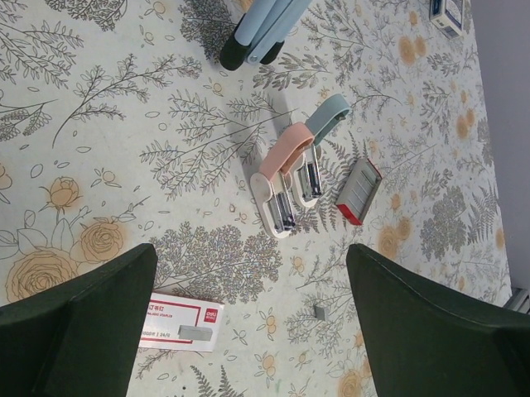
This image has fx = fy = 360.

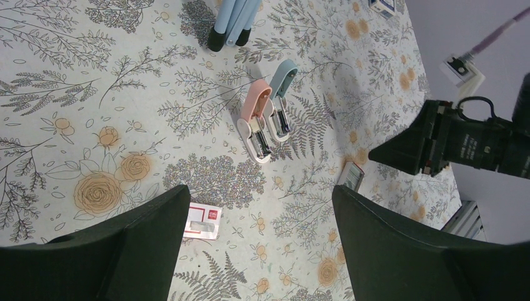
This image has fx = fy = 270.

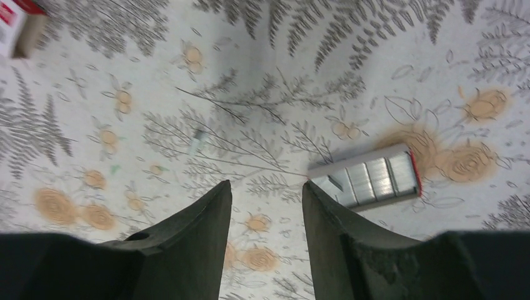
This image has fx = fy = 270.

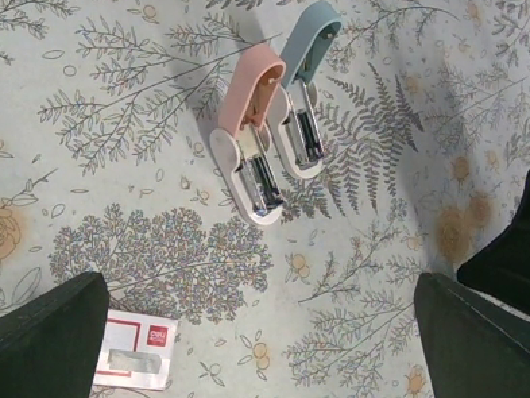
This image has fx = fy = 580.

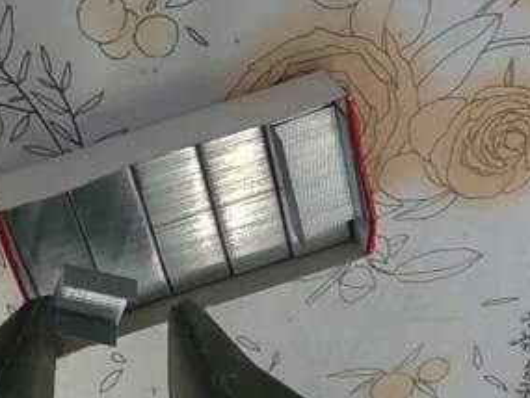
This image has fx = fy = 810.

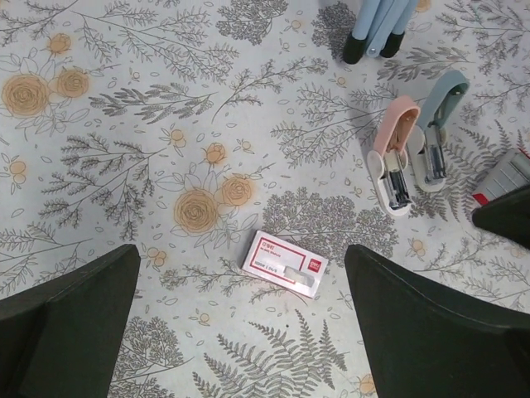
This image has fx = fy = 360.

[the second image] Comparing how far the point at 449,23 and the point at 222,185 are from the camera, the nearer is the point at 222,185.
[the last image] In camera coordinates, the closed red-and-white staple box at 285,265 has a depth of 30.8 cm.
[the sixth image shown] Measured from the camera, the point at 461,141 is 37.1 cm away.
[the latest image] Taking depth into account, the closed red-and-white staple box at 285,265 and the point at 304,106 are 15.2 cm apart.
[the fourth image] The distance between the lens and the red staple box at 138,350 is 29.3 cm.
